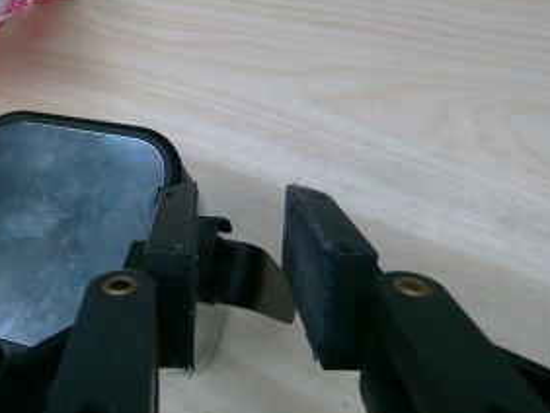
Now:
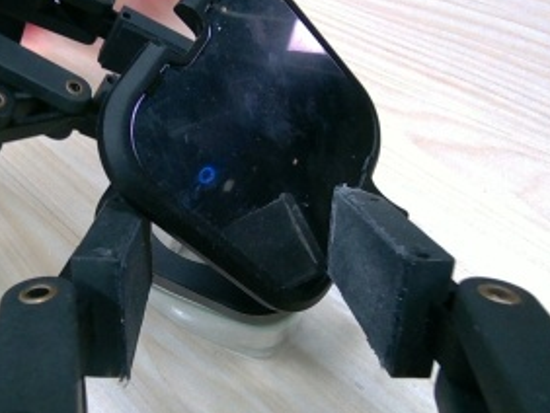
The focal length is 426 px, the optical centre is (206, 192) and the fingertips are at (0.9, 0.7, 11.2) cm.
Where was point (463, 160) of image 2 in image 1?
[365, 109]
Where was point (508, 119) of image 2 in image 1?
[408, 50]
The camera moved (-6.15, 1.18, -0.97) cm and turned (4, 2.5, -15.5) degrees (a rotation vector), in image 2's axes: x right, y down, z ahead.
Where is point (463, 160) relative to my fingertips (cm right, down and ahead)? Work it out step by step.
Match in image 1: (365, 109)
Lens distortion: small
With the camera's turn undone = (365, 109) rotated by (-4, -2.5, 15.5) degrees = (355, 182)
Shift in x = 355 - 463 = -108 px
Pixels from centre = 355 - 206 = 149 px
Depth = (focal length · move right - pixels from centre · move ahead) / shift = (426 · (-6.15) - 149 · (-0.97)) / (-108) = (-2619.9 - (-144.53)) / (-108) = -2475.37 / (-108) = 22.9 cm
Right of the camera = (x - centre x) · depth / focal length = (463 - 206) · 22.9 / 426 = 13.8 cm
Down from the camera = (y - centre y) · depth / focal length = (160 - 192) · 22.9 / 426 = -1.7 cm
From the fingertips = (right, down, depth) - fingertips = (13.8, -1.7, 22.9) - (0.9, 0.7, 11.2) = (12.9, -2.4, 11.7) cm
Is that point where the fingertips would close? no
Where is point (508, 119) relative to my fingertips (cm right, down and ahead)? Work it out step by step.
Match in image 1: (408, 50)
Lens distortion: small
With the camera's turn undone = (408, 50) rotated by (-4, -2.5, 15.5) degrees = (408, 139)
Shift in x = 408 - 508 = -100 px
Pixels from centre = 408 - 206 = 202 px
Depth = (focal length · move right - pixels from centre · move ahead) / shift = (426 · (-6.15) - 202 · (-0.97)) / (-100) = (-2619.9 - (-195.94)) / (-100) = -2423.96 / (-100) = 24.2 cm
Right of the camera ≈ 17.4 cm
Down from the camera ≈ -4.2 cm
From the fingertips = (right, down, depth) - fingertips = (17.4, -4.2, 24.2) - (0.9, 0.7, 11.2) = (16.5, -4.9, 13.0) cm
Is that point where the fingertips would close? no
